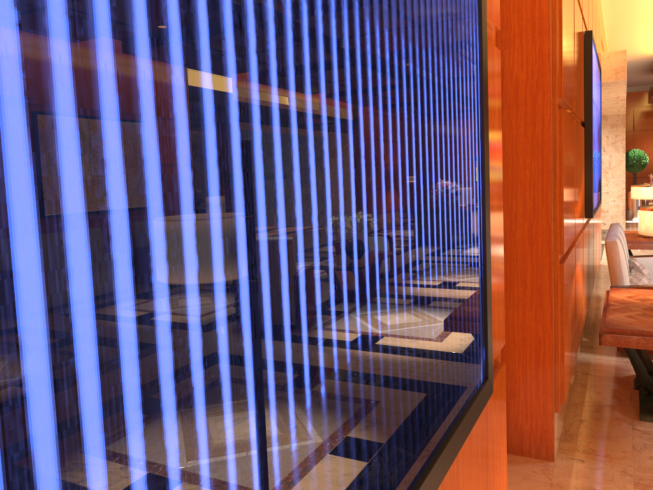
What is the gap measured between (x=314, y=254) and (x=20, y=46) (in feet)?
0.88

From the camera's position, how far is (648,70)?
16098mm

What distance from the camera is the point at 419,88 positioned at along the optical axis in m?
0.69

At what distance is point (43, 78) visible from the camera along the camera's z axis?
243 millimetres

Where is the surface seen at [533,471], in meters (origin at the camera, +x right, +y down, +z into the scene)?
(1.06, 1.27, 2.89)

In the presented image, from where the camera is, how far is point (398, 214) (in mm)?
628

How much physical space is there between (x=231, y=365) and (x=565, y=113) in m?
3.01

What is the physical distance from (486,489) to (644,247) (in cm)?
656

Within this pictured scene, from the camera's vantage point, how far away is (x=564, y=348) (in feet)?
9.75

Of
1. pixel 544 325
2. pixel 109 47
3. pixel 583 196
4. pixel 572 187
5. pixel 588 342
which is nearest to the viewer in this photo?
pixel 109 47

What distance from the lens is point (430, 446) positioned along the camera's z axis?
733 millimetres

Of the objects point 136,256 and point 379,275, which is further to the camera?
point 379,275

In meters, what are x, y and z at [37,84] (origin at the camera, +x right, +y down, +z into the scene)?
(-0.12, -0.06, 0.24)

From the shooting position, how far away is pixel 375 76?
1.86ft

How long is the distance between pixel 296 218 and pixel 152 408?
18cm

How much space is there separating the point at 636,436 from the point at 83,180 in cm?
371

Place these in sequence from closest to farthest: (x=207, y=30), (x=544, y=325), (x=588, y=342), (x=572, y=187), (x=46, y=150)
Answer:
(x=46, y=150) < (x=207, y=30) < (x=544, y=325) < (x=572, y=187) < (x=588, y=342)

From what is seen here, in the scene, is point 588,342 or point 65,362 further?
point 588,342

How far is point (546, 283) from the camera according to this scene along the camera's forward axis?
291cm

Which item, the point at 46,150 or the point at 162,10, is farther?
the point at 162,10

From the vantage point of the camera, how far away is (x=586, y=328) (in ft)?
17.7

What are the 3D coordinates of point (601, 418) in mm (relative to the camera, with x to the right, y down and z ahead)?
(1687, 1200, 3464)

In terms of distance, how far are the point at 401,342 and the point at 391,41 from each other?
33 cm
